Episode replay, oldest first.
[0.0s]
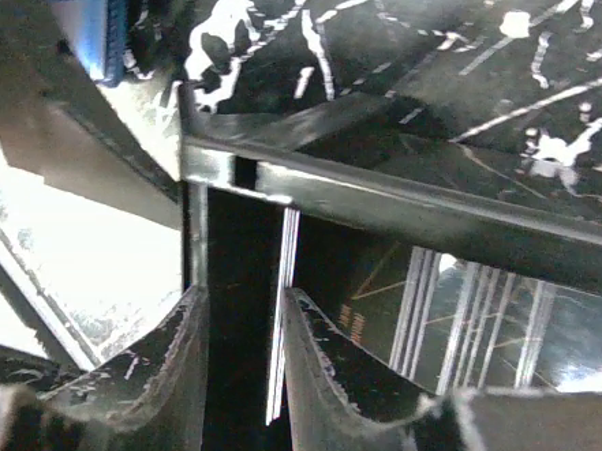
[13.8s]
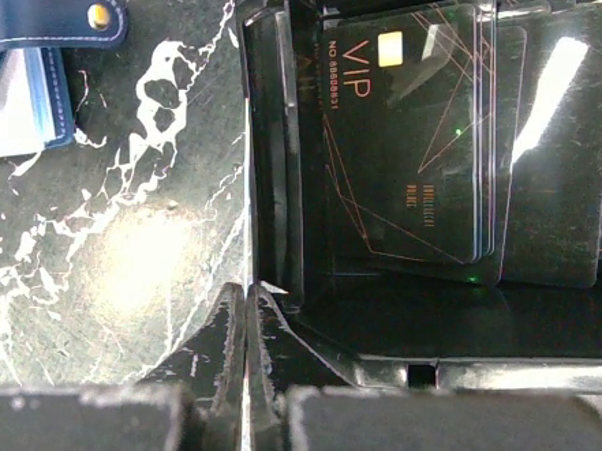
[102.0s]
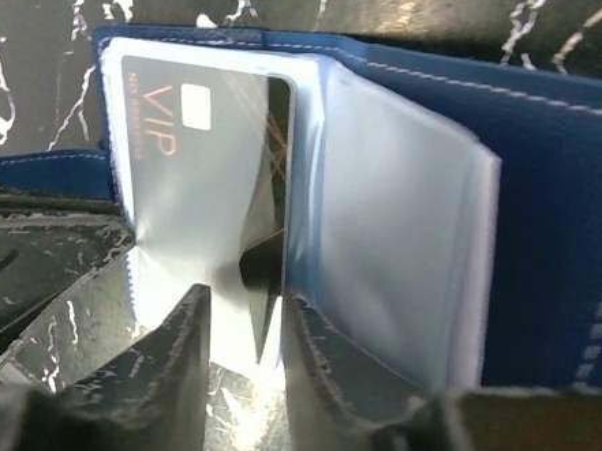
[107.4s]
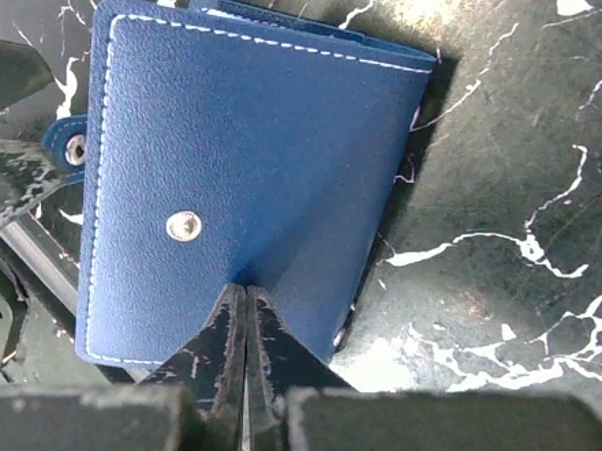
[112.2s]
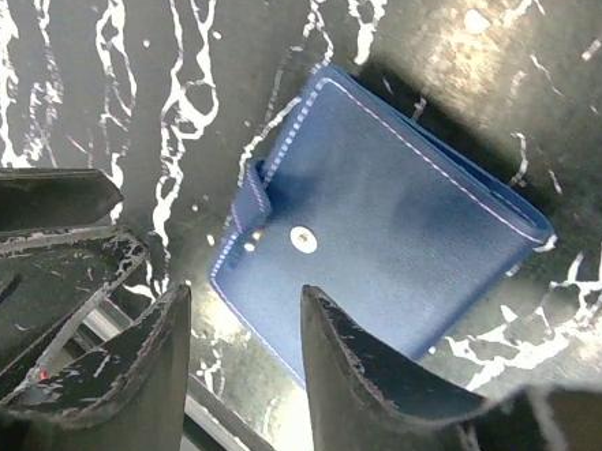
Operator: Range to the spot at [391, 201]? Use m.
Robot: About 0.154 m.
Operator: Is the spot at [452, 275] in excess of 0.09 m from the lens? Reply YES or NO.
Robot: YES.
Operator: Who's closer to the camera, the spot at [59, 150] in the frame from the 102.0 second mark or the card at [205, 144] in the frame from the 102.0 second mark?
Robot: The card at [205, 144] in the frame from the 102.0 second mark.
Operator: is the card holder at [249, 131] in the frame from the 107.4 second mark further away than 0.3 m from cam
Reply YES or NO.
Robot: NO.
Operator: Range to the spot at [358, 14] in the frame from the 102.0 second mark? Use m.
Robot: About 0.120 m.
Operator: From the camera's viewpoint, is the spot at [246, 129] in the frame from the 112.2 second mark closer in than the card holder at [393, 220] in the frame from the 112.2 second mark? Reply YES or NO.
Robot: NO.
